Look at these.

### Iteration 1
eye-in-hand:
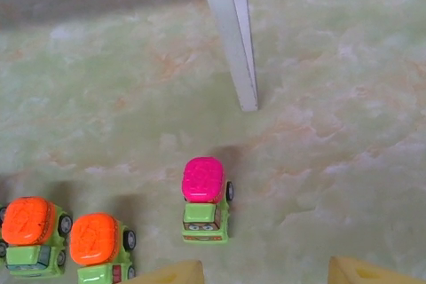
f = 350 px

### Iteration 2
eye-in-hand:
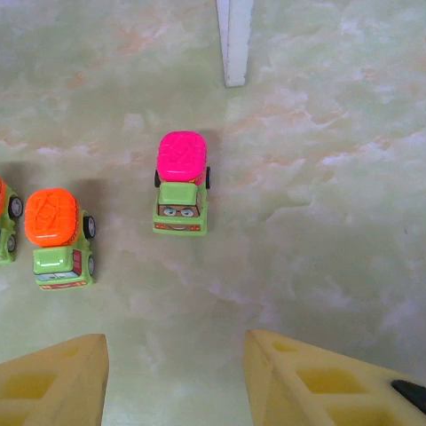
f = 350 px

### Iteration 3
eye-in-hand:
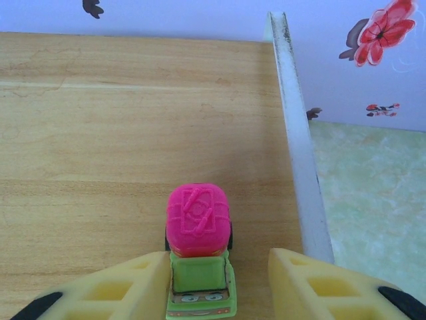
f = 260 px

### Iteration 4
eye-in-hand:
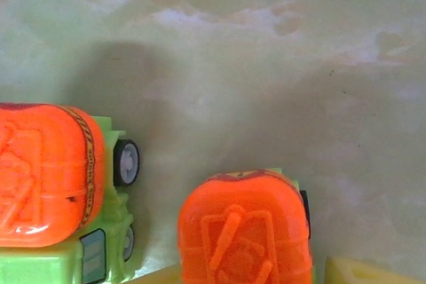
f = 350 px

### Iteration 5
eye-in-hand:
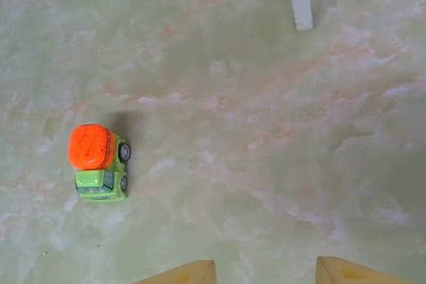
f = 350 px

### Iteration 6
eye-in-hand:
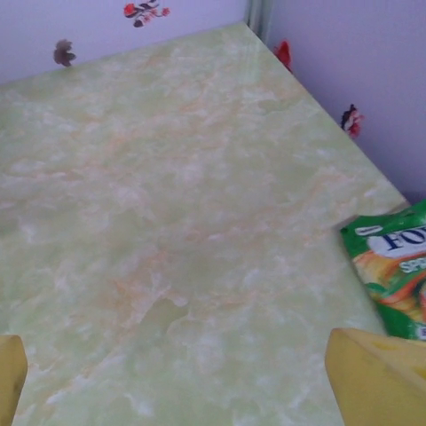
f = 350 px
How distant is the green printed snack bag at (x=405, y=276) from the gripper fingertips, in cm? 29.1 cm
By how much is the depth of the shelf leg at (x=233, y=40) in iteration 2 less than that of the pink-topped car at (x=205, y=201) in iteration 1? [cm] 2.9 cm
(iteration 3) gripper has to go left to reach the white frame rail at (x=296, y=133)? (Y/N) N
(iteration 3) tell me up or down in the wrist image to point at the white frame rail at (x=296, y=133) up
